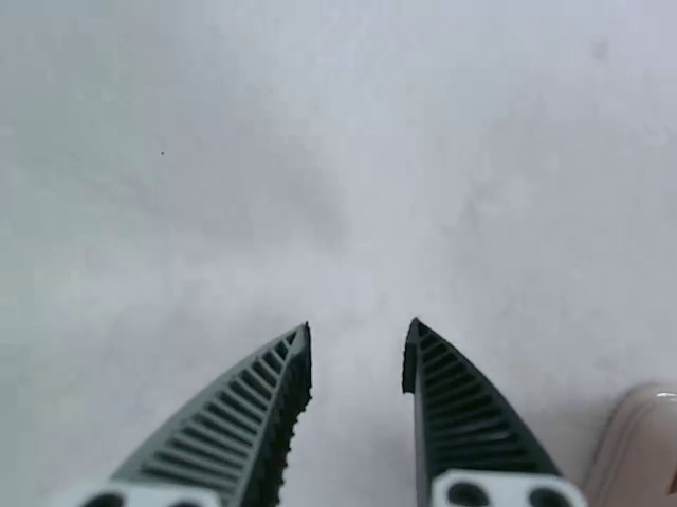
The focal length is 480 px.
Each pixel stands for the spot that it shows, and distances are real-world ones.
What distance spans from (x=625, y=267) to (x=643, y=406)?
46mm

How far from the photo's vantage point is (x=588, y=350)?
161 millimetres

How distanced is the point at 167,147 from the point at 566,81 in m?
0.120

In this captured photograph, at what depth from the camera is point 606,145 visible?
5.89 inches

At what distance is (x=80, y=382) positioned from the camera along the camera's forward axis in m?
0.147

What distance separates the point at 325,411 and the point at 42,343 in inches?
3.48

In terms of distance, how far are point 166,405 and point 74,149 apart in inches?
3.19

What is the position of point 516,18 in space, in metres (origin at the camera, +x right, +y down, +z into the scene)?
(0.056, -0.067, 0.142)

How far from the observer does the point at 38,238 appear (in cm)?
14.0

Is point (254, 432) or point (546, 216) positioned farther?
point (546, 216)

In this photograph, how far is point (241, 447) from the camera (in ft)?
0.277

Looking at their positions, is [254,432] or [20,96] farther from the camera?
[20,96]

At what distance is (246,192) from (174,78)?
3.7 cm

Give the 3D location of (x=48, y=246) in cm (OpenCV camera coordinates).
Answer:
(-8.1, 0.0, 14.0)

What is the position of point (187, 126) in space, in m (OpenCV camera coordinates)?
(-0.040, -0.035, 0.138)

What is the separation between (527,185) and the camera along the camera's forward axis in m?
0.149

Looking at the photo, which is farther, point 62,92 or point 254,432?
point 62,92

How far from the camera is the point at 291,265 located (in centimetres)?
14.7

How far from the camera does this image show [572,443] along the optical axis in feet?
0.544

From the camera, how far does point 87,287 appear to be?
0.143 m

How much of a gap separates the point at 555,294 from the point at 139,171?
0.134 meters
